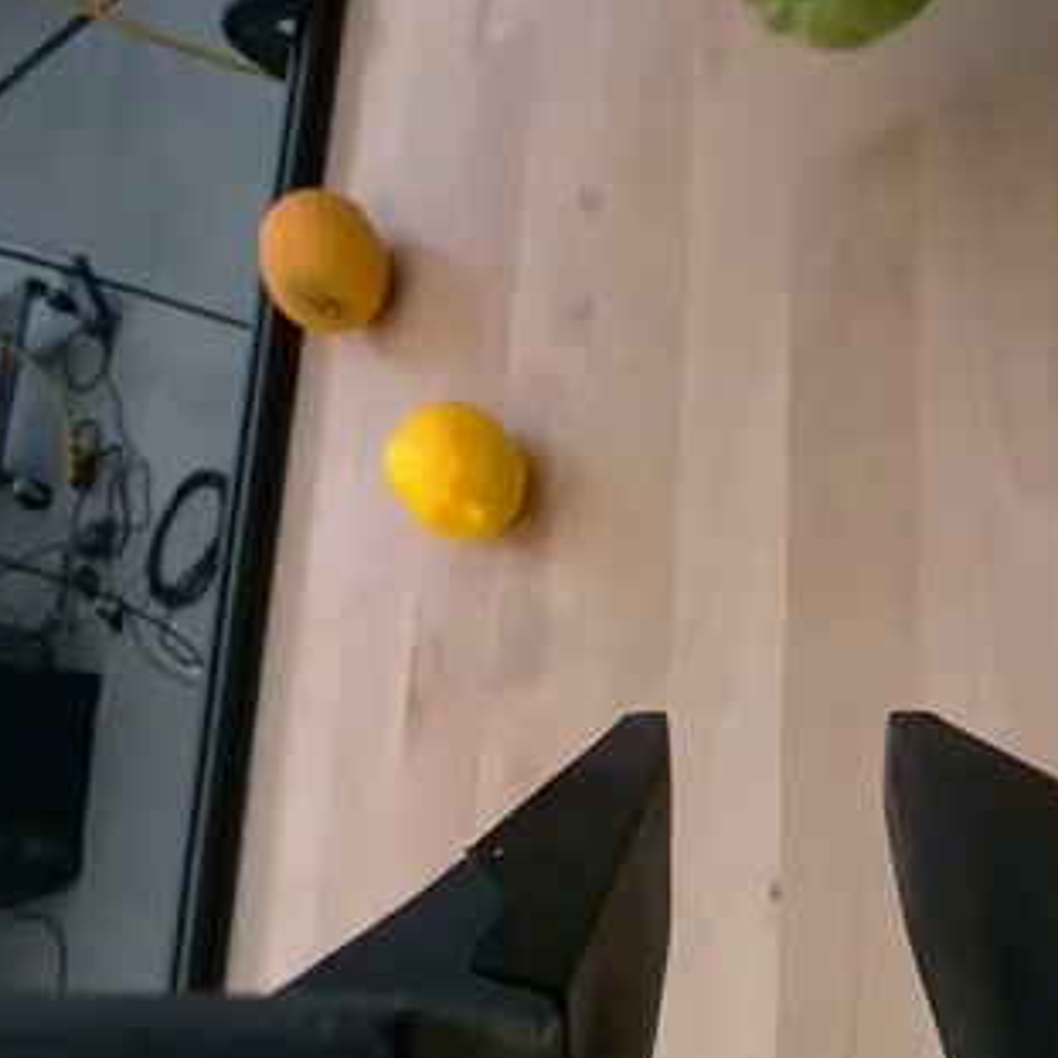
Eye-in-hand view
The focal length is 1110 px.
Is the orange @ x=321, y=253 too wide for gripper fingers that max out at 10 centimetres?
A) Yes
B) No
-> B
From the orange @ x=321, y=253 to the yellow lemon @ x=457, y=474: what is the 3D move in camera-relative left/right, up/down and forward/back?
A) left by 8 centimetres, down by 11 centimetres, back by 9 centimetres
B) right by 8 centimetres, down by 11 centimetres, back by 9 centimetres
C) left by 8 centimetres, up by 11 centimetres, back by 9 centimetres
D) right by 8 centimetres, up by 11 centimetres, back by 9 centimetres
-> B
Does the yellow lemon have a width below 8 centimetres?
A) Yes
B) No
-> A
